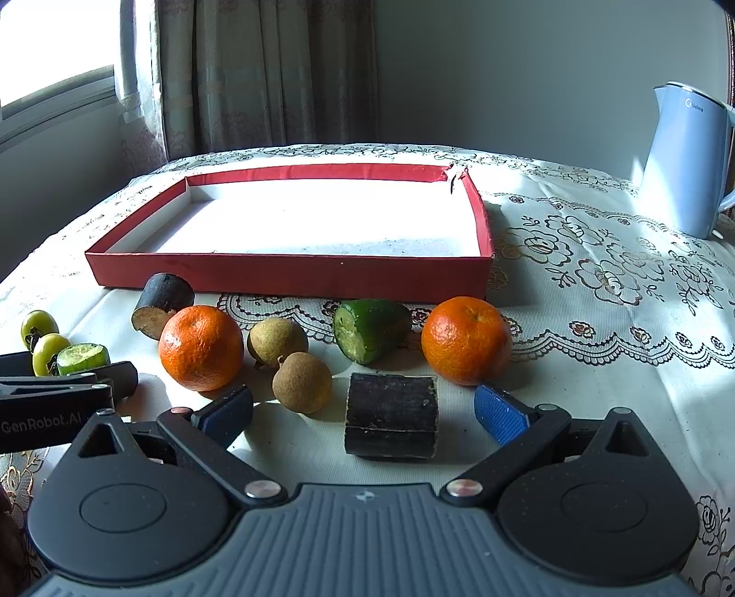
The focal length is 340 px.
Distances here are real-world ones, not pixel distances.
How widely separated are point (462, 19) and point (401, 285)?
47.28 inches

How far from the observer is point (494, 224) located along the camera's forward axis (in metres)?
0.308

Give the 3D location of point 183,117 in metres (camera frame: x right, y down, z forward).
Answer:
(-0.404, -0.424, 0.613)

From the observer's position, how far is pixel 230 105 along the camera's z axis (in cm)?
68.2

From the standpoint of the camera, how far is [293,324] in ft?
0.542

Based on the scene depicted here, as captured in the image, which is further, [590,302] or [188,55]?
[188,55]

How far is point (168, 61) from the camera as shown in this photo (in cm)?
51.5

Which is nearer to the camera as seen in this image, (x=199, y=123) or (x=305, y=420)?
(x=305, y=420)

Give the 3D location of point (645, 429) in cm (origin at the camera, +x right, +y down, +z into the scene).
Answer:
(7.4, 3.3, 6.4)

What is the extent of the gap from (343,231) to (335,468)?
0.676 ft

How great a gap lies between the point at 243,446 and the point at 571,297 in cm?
22.9

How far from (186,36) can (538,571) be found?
89.7 centimetres

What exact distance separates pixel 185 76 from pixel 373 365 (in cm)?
78.1

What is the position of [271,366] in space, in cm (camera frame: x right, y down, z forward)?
(-4.4, 2.9, 15.9)

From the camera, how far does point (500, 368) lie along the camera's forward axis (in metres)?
0.149

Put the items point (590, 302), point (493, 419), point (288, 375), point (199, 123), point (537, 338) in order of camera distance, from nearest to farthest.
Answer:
1. point (493, 419)
2. point (288, 375)
3. point (537, 338)
4. point (590, 302)
5. point (199, 123)

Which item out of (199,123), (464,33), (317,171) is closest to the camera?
(317,171)

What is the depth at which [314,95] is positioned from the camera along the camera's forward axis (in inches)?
37.53

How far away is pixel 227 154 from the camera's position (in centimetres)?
59.3

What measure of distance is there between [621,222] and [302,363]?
1.385 feet

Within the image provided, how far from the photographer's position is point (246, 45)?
0.639 m

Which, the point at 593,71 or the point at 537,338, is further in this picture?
the point at 593,71

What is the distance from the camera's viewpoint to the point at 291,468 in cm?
12.9
